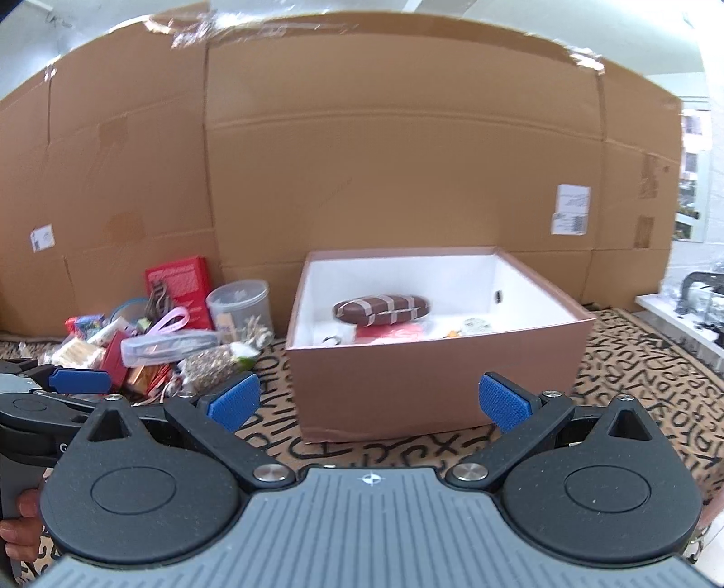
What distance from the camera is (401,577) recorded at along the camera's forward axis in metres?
0.031

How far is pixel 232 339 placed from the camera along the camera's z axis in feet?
1.470

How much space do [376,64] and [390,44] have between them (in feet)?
0.138

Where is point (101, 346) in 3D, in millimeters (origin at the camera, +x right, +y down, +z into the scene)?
(-422, 84, 398)

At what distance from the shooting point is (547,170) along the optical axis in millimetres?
484

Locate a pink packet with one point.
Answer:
[392, 333]

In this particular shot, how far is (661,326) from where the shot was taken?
0.540m

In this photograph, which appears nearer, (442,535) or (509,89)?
(442,535)

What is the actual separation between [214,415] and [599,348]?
546 millimetres

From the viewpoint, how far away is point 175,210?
1.485 feet

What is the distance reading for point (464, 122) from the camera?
1.460 ft

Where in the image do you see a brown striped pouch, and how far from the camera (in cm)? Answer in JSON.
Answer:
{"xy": [383, 308], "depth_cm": 44.4}

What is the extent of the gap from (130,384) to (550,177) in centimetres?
69.7

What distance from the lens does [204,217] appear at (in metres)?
0.466

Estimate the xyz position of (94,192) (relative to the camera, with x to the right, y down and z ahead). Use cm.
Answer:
(-46.9, -16.9, 40.9)

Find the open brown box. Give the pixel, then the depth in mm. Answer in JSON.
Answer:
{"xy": [435, 385], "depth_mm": 292}

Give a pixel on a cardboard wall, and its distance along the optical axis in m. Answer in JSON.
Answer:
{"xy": [385, 149], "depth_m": 0.453}

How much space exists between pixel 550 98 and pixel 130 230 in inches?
28.62

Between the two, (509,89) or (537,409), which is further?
(509,89)

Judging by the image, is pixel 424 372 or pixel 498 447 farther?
pixel 424 372

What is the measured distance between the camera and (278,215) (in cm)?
47.6
